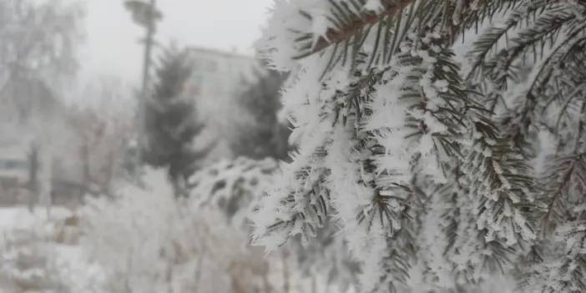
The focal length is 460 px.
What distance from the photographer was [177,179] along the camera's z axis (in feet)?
37.1

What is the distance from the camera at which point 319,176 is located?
47cm

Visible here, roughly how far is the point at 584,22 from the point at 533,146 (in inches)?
14.9

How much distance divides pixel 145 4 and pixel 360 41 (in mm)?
7993

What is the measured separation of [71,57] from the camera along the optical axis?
484 inches

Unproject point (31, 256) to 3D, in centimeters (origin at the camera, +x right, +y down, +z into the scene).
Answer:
(-240, 101, 419)

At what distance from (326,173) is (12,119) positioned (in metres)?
13.7

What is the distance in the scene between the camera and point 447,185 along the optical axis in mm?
795

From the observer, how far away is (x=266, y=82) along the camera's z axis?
824 cm

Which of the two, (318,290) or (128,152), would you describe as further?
(128,152)

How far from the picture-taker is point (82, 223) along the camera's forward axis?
5.51 meters

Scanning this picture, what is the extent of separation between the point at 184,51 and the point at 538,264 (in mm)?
12639

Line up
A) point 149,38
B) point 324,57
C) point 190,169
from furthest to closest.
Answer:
point 190,169
point 149,38
point 324,57

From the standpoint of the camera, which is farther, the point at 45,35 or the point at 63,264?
the point at 45,35

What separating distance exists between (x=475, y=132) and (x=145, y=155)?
11.7m

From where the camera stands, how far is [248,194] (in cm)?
531

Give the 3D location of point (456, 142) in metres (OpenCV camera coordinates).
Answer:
(0.16, 0.00, 0.44)

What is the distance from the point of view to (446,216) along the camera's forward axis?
781mm

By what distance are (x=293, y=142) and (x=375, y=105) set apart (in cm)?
12

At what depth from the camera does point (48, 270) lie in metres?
4.29

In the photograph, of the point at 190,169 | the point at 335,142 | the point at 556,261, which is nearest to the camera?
the point at 335,142

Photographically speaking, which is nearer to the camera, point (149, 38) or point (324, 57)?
point (324, 57)

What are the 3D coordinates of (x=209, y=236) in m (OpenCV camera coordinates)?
(-0.95, 1.03, 5.24)
